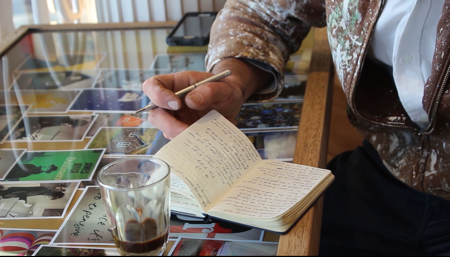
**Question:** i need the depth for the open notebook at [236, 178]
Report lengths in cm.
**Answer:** Somewhere near 64.9 cm.

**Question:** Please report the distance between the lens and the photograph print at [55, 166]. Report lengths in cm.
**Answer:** Approximately 71.0 cm.

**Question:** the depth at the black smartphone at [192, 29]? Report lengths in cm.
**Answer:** That's 111.0 cm.

